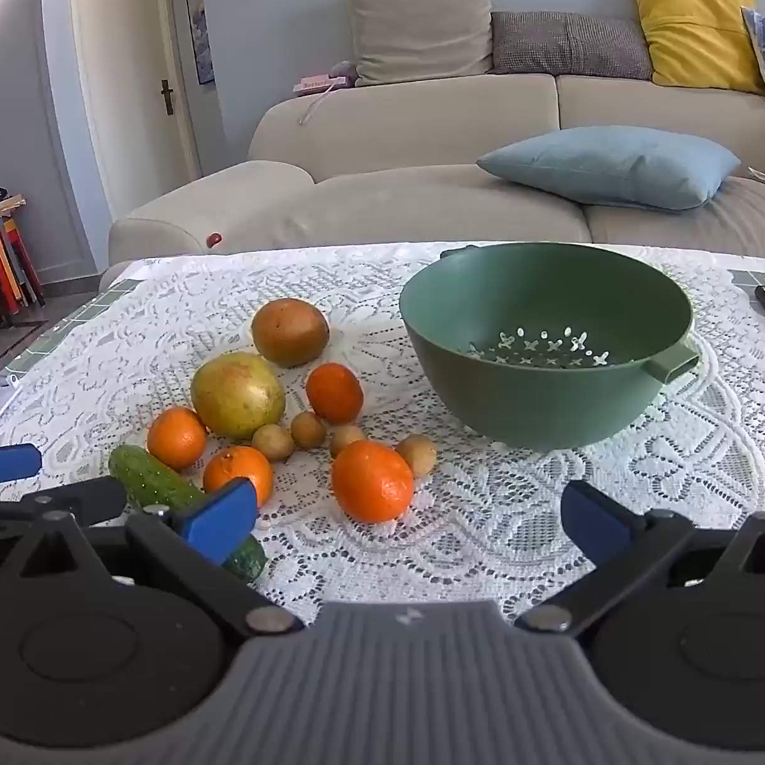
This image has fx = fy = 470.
How far is it from the big yellow-green fruit at (238,395) over to the brownish round fruit at (291,332)?
(A) 0.045 m
(B) 0.433 m
(C) 0.095 m
(D) 0.203 m

C

Between the big yellow-green fruit at (238,395) and the brownish round fruit at (291,332), what's closest to the camera?
(A) the brownish round fruit
(B) the big yellow-green fruit

B

Let's figure out how wide the brownish round fruit at (291,332) is.
(A) 0.102 m
(B) 0.065 m

B

